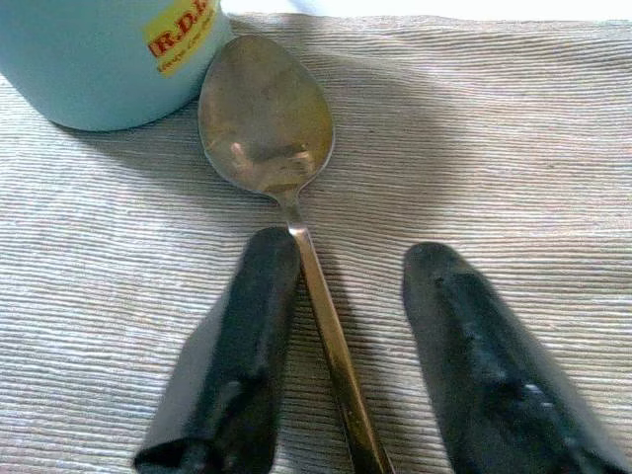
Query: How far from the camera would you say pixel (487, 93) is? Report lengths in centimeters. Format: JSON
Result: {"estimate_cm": 12.4}
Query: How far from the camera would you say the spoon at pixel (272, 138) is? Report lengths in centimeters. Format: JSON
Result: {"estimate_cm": 11.5}
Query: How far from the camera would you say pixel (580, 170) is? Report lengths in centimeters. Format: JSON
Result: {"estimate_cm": 10.9}
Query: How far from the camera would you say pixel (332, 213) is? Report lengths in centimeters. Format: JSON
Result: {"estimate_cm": 10.8}
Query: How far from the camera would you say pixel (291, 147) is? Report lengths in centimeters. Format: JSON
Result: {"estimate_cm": 11.5}
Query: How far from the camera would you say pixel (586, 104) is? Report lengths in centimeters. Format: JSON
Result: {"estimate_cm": 11.9}
